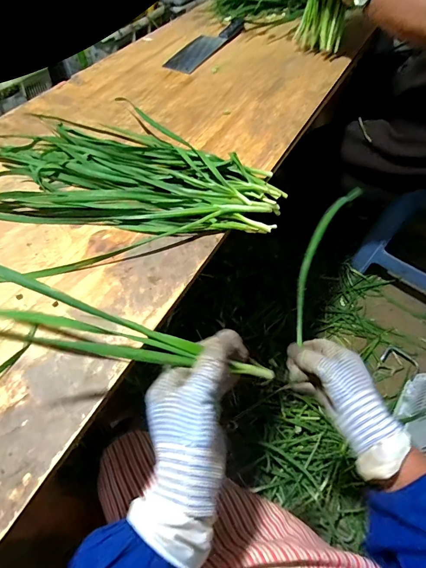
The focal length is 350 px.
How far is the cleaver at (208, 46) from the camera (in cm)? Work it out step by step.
Edges: (175, 70), (238, 19)
True size ≈ 18.2 cm
Apparent size = √((238 - 175)² + (70 - 19)²) = 81 px
Depth = focal length × true size / apparent size = 350 × 18.2 / 81 = 78.6 cm
